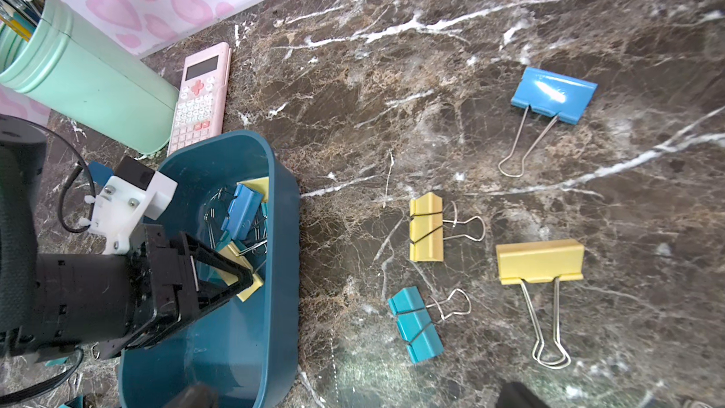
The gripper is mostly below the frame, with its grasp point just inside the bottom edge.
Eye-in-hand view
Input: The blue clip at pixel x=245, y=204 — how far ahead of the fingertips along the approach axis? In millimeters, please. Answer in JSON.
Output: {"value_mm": 225}
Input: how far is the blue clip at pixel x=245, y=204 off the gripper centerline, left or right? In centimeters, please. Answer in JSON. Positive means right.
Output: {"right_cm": -11.0}
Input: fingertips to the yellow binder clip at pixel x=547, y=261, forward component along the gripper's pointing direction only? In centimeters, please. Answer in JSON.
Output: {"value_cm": 11.5}
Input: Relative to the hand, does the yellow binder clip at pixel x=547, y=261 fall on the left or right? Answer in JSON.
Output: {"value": "right"}
